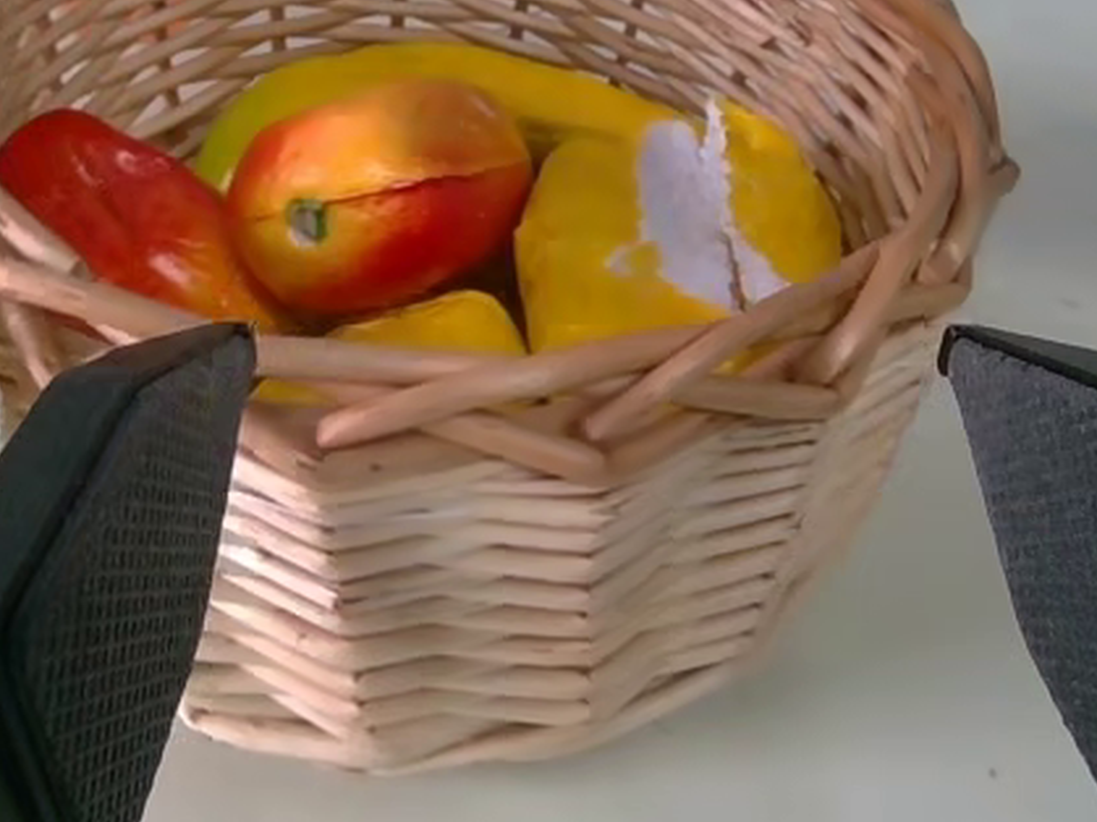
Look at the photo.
What sign is the mango's horizontal offset from centre if rightward counts as positive, negative or positive? negative
If this image were projected onto a see-through screen, is the mango on the right or left for viewers on the projector's side? left
